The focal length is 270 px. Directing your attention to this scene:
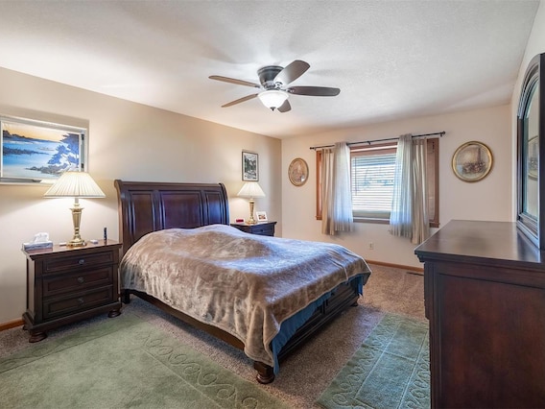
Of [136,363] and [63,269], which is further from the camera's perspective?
[63,269]

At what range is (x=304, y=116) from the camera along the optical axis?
430 centimetres

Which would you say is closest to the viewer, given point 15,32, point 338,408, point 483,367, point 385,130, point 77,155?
point 483,367

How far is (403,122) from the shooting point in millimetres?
4559

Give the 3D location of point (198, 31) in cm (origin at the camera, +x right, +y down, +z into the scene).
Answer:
(-56, -131, 204)

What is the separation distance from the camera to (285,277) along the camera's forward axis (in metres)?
2.14

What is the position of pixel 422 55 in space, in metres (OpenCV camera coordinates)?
(1.34, -1.34, 2.43)

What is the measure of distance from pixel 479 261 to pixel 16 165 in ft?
12.3

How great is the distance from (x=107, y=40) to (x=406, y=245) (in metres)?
4.76

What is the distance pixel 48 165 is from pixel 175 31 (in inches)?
80.5

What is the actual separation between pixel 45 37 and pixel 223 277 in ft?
7.78

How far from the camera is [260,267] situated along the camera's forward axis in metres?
2.22

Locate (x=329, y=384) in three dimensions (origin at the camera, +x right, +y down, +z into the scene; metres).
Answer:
(0.39, 1.22, 1.83)

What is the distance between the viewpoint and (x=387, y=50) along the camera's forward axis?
2341 mm

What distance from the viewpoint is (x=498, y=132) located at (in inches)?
150

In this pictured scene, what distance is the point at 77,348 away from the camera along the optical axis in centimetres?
228

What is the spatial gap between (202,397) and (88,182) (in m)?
2.30

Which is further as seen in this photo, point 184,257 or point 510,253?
point 184,257

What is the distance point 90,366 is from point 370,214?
449 centimetres

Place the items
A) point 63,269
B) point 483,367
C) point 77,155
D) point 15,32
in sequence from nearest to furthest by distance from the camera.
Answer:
point 483,367 → point 15,32 → point 63,269 → point 77,155

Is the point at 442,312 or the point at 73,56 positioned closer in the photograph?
the point at 442,312

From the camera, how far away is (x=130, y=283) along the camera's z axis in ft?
10.1

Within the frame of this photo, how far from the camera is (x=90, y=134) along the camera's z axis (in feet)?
10.5
